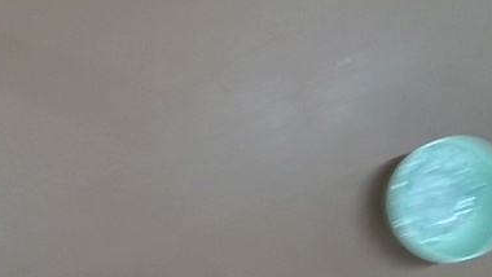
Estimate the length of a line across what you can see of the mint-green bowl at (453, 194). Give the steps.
Actual span ~ 13.9 cm
Opposite edges: (453, 136), (453, 262)
Apparent span = 262 - 136 = 126 px
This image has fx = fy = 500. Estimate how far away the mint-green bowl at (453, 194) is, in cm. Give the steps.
Distance from the camera = focal length * actual span / apparent span = 500 * 13.9 / 126 = 55.2 cm
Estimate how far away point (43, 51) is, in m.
0.57
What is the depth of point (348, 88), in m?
0.58
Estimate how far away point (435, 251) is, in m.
0.56
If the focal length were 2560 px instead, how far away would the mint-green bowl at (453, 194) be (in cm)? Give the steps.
Distance from the camera = focal length * actual span / apparent span = 2560 * 13.9 / 126 = 282.4 cm
